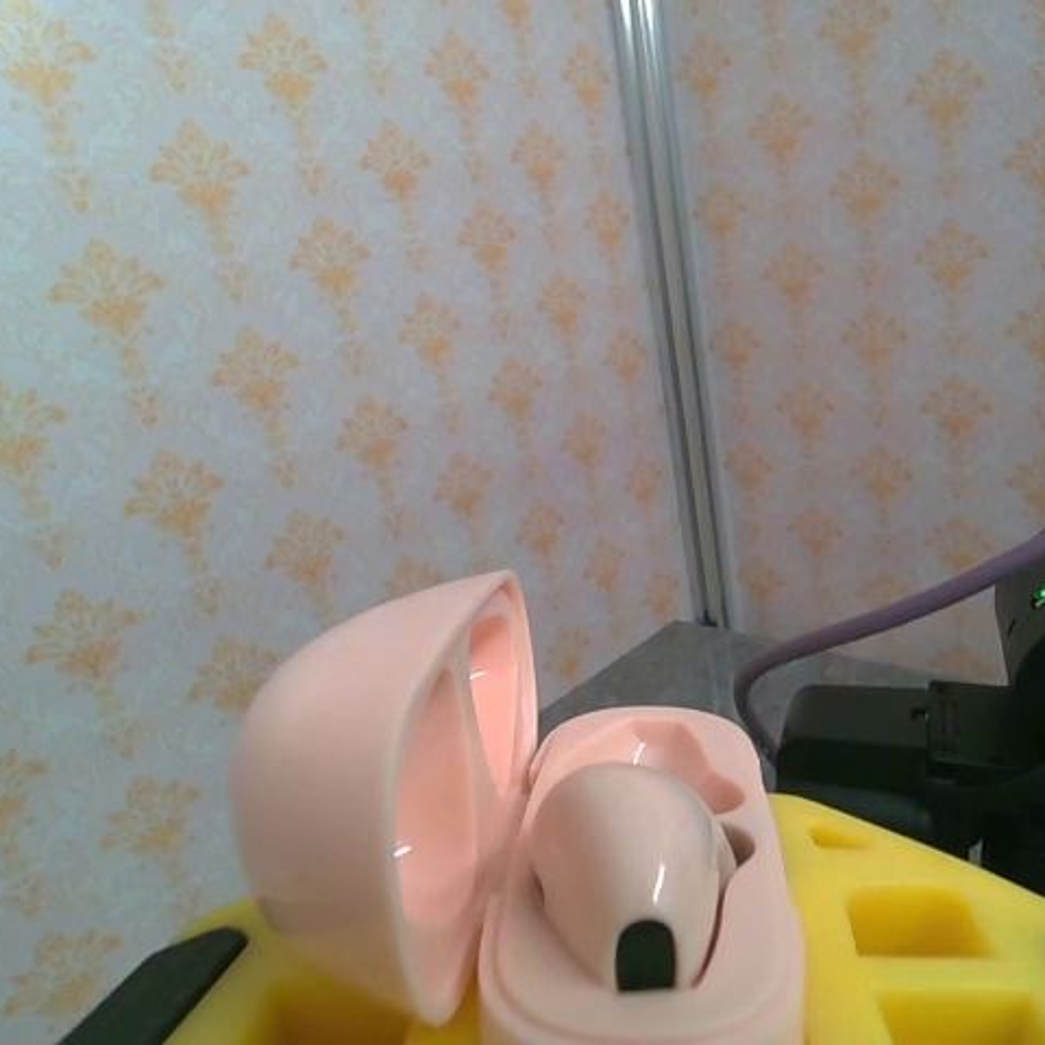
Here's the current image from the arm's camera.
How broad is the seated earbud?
0.015 m
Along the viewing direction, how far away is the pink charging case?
0.054 m
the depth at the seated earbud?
0.058 m
